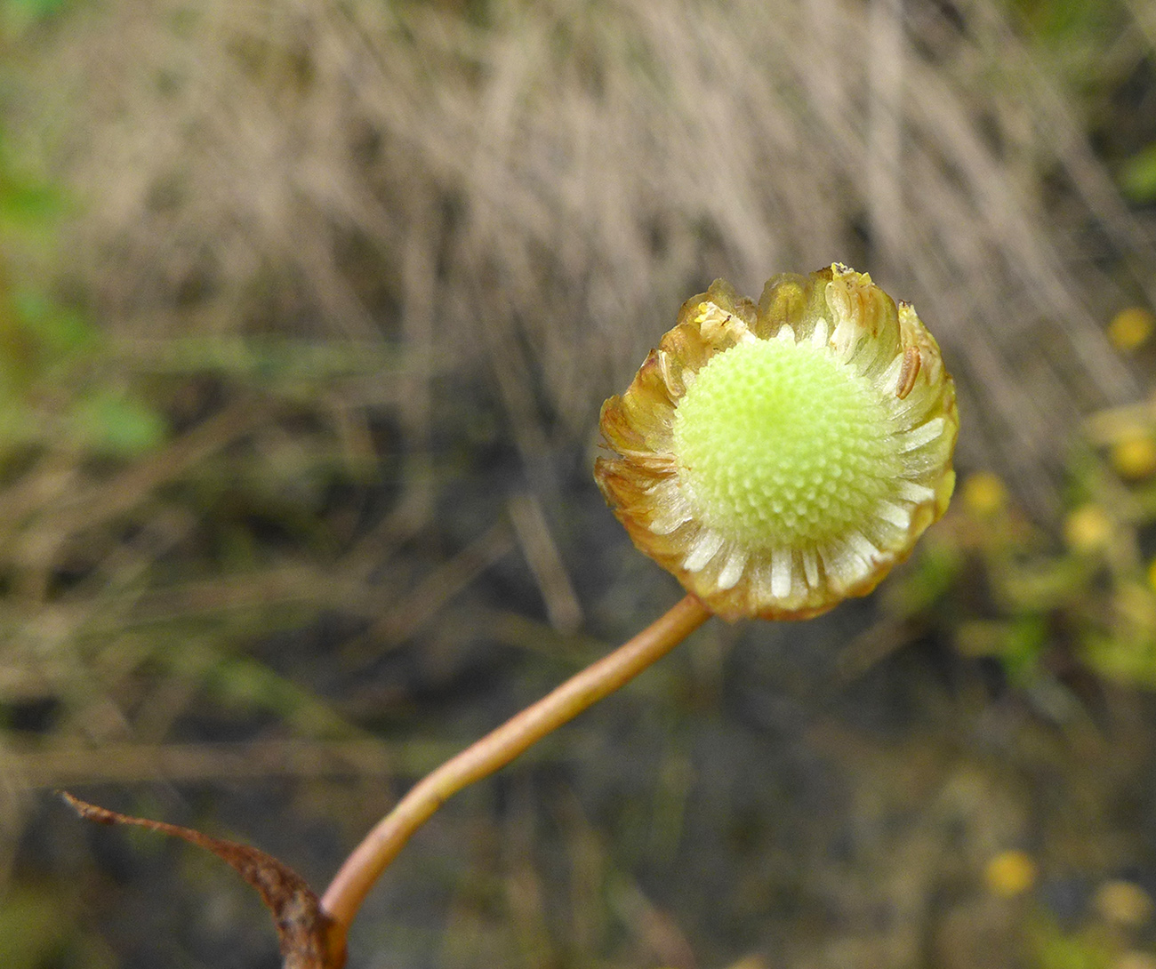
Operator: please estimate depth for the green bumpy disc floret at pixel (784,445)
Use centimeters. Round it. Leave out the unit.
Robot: 4
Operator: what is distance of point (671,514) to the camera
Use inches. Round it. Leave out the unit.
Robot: 2
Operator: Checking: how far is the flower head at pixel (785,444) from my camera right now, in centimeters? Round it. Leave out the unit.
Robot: 4
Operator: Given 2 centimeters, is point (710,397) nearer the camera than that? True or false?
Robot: False.
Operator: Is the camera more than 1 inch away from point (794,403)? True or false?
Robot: True.
